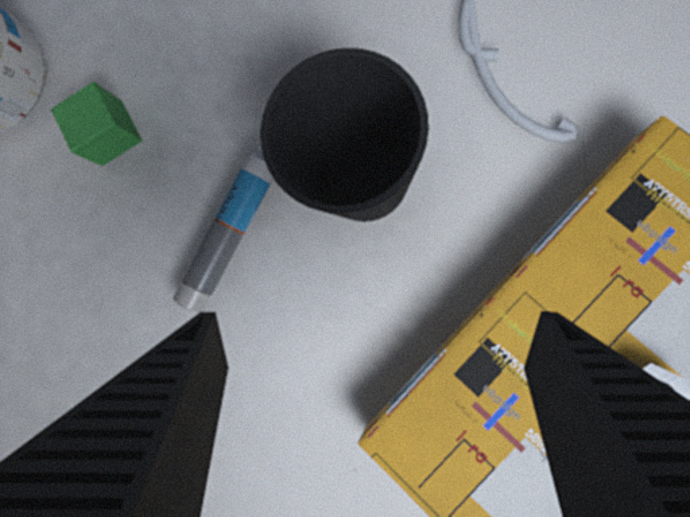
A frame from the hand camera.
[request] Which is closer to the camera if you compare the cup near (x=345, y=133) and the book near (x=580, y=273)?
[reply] The book
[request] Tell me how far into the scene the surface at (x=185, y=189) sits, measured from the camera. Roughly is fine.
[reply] 29 cm
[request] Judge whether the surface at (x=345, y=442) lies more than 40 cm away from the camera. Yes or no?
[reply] No
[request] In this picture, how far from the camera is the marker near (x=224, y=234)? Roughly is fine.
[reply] 27 cm
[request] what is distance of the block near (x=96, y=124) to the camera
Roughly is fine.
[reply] 27 cm
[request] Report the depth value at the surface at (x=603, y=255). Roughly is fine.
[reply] 22 cm
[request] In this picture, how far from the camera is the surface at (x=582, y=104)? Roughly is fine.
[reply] 26 cm
